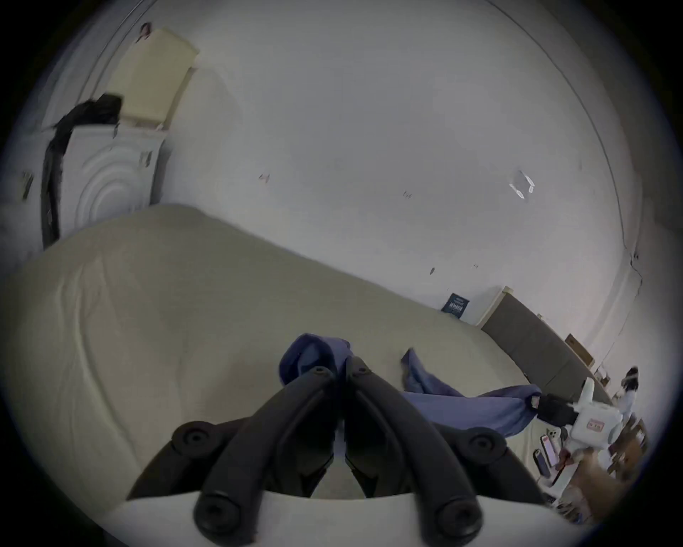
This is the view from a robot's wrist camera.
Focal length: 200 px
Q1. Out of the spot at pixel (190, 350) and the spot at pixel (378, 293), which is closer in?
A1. the spot at pixel (190, 350)

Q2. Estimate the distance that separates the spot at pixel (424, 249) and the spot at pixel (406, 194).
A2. 30.4 centimetres

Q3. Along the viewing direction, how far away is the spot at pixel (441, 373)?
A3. 57.4 centimetres

